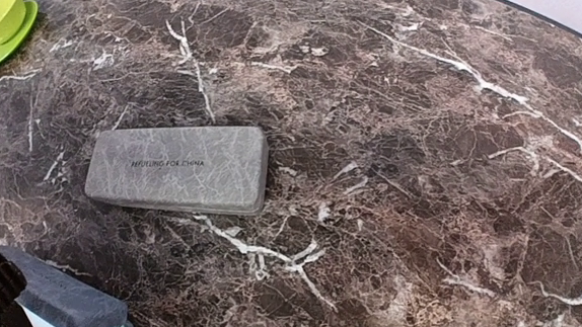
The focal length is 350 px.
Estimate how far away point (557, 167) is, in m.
0.255
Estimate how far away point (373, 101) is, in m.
0.305
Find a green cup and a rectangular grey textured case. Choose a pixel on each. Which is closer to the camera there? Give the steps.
Green cup: pixel (0, 21), depth ~ 39.3 cm
Rectangular grey textured case: pixel (203, 169), depth ~ 26.7 cm
Comparison: 26.7 < 39.3
Closer to the camera: rectangular grey textured case
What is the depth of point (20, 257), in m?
0.256
